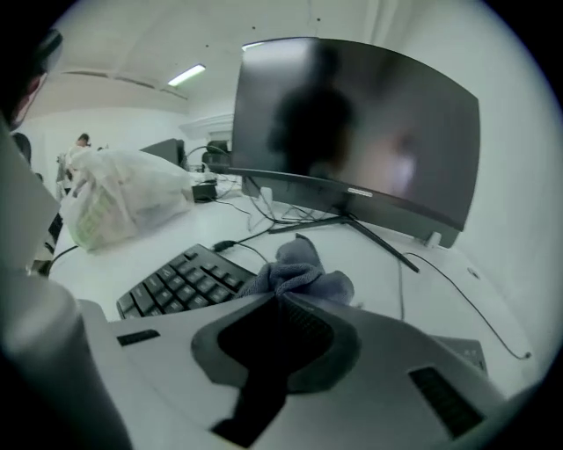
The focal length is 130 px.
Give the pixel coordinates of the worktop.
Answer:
(133, 256)

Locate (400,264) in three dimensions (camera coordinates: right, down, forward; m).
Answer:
(0.249, 0.075, 0.220)

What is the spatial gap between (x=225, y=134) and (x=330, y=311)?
4503 millimetres

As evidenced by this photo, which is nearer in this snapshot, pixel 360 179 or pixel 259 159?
pixel 360 179

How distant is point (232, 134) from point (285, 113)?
0.14 m

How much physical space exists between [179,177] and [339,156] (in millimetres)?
382

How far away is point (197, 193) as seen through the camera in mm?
390

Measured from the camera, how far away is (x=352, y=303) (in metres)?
0.15

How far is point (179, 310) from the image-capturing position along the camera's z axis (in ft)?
0.29

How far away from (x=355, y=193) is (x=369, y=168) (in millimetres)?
59

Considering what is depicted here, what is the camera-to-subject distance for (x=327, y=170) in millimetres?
250

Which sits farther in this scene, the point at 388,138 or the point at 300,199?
the point at 300,199

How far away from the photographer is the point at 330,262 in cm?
21.6

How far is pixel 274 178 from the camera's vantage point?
29.2 centimetres

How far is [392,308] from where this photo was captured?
136mm

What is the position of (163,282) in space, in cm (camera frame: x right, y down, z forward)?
(-12.9, 5.9, 11.0)

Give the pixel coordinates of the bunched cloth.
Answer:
(304,273)

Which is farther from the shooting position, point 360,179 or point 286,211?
point 286,211

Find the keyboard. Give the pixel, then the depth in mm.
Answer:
(181, 282), 115 mm

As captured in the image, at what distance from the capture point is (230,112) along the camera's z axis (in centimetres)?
247.5
